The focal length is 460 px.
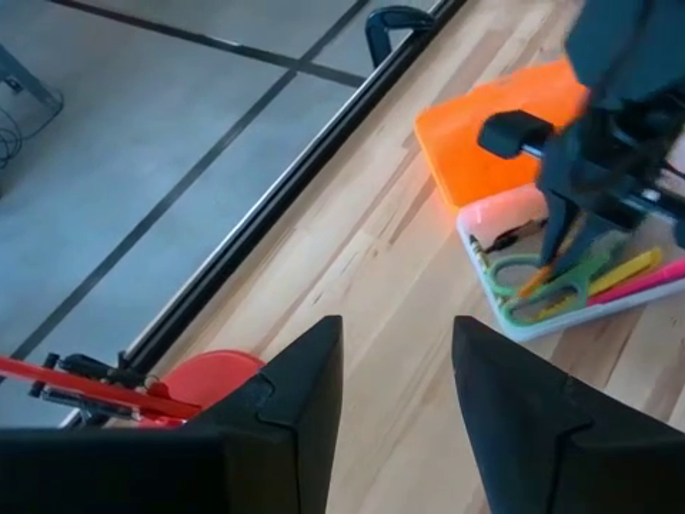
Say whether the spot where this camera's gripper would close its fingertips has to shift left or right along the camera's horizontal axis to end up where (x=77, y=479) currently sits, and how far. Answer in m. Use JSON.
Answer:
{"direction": "left", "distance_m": 0.035}

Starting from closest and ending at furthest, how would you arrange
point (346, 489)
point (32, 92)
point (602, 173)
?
1. point (602, 173)
2. point (346, 489)
3. point (32, 92)

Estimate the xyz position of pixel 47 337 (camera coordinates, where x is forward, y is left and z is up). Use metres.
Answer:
(1.814, 1.136, -0.311)

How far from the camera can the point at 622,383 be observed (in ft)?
1.108

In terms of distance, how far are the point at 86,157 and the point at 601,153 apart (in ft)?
8.643

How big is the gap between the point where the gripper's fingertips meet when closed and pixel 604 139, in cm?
22.0

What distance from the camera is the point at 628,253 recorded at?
383 mm

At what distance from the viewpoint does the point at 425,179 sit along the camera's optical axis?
502 millimetres

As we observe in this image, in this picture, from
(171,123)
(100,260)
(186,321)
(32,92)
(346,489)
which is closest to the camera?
(346,489)

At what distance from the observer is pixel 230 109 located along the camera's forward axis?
224.6 centimetres

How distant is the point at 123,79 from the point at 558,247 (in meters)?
2.952

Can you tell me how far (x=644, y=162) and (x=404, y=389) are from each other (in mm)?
244

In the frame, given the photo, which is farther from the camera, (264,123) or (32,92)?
(32,92)

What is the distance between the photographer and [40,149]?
2.586m

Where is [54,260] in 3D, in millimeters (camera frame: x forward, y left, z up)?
(2050, 1250, -16)

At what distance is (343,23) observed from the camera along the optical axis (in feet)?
7.674

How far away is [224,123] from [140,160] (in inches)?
17.68

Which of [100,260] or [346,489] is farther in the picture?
[100,260]

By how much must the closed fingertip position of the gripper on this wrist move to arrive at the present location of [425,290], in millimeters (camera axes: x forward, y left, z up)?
(322, -64, -12)

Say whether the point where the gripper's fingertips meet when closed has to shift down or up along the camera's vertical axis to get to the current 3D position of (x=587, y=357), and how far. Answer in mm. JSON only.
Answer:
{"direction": "down", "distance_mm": 60}

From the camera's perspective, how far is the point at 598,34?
22.6cm

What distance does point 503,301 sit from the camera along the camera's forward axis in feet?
1.265

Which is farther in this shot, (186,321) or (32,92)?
(32,92)

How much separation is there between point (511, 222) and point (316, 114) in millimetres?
1722

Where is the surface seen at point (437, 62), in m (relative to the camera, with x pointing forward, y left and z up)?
(0.602, -0.125, 0.256)

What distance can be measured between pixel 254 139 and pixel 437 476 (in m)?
1.916

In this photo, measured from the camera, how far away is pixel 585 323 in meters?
0.369
